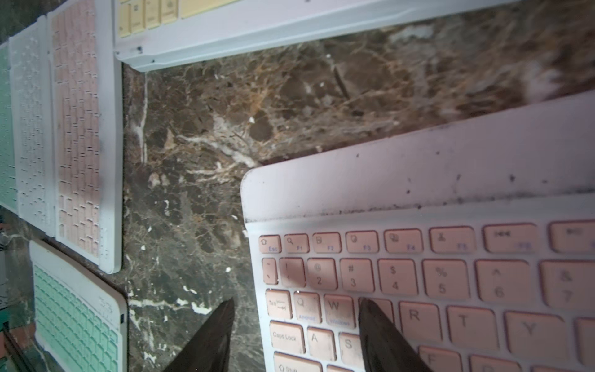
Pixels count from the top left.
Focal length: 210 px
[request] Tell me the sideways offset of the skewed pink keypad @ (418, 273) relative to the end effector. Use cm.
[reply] Probably 5.0 cm to the right.
